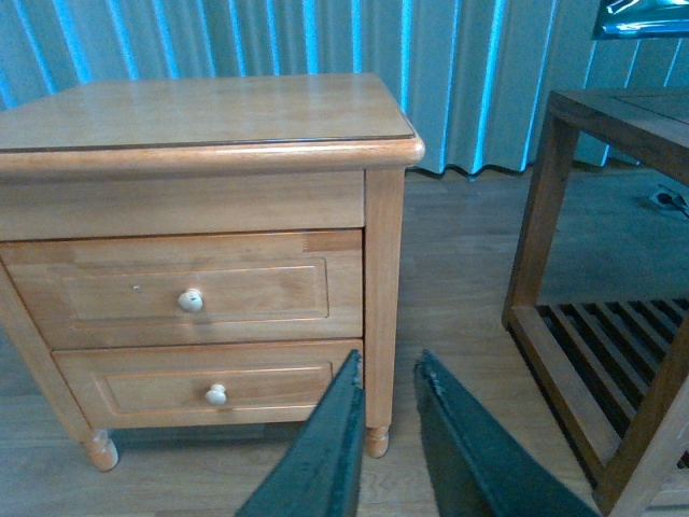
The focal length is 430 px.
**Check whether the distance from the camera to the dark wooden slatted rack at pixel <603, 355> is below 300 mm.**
no

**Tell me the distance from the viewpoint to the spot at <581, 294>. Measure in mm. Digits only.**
985

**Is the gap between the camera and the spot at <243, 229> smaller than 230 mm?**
no

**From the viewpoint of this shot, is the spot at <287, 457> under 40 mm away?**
no

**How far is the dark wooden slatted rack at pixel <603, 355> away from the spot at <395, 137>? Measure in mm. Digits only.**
619

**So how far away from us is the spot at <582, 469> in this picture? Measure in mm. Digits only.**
624

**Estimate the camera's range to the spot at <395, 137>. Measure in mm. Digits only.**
379

